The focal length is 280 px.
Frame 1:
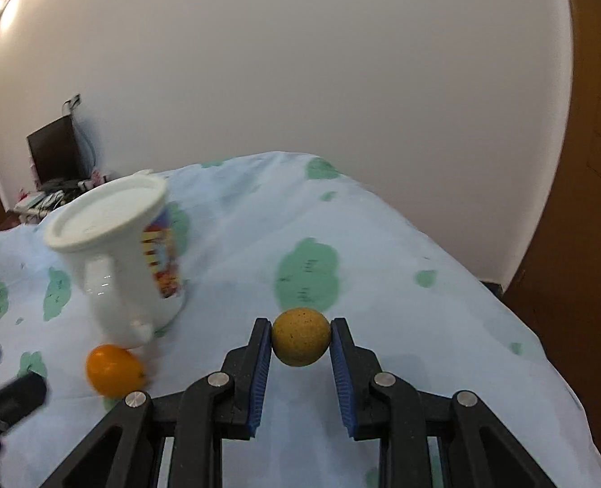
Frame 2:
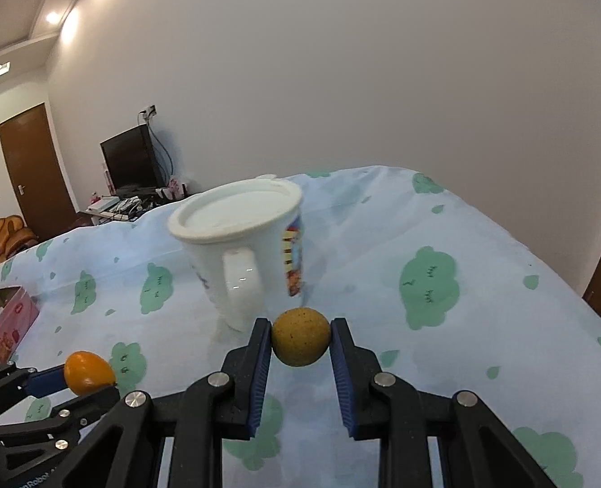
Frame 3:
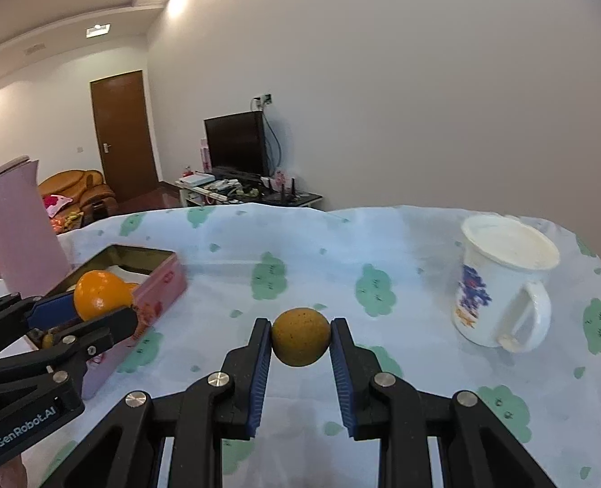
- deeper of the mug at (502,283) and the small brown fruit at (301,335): the mug
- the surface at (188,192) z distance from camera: 93.1 in
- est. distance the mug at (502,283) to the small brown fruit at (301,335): 6.6 in
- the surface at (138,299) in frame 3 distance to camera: 9.6 in
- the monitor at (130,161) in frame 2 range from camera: 64.7 in
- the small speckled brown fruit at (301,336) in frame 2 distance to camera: 4.2 in
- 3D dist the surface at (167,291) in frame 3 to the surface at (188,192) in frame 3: 91.1 in
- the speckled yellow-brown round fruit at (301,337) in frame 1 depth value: 4.2 in
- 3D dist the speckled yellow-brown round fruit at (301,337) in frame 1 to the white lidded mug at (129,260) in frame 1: 4.7 in
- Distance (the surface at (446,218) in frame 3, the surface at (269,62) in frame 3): 68.9 in
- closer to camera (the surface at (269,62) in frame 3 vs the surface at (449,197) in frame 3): the surface at (449,197) in frame 3
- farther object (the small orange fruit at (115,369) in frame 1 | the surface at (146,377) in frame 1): the surface at (146,377) in frame 1
